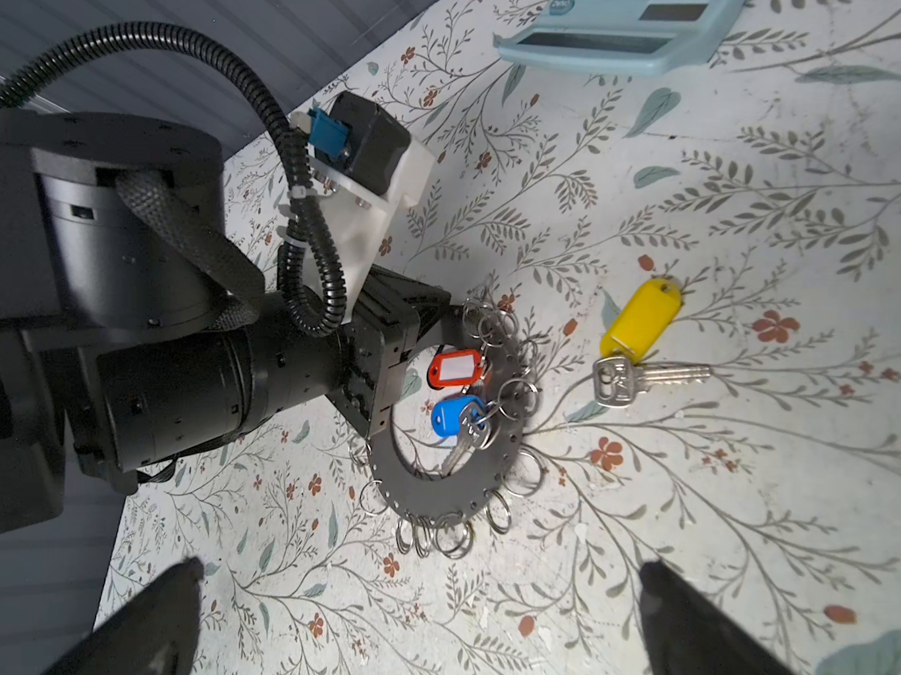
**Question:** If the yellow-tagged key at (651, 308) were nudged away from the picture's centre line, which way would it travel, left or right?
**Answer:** right

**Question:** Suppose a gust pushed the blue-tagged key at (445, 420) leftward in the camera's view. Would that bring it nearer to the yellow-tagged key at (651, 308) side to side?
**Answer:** no

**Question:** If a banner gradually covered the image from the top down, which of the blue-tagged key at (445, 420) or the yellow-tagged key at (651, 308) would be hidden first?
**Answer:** the yellow-tagged key

